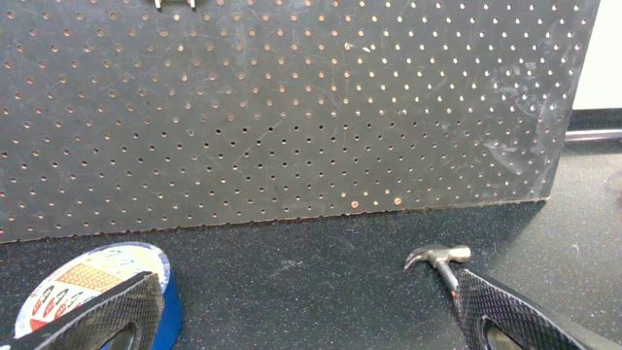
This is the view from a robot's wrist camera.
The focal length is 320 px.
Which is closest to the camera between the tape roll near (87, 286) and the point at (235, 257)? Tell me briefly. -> The tape roll near (87, 286), I think.
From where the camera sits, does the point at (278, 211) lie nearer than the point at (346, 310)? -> nope
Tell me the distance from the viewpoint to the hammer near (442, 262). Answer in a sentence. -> I'd estimate 29.2 centimetres.
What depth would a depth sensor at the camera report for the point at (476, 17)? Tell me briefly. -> Roughly 31.4 centimetres from the viewpoint.
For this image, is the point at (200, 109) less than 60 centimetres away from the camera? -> yep
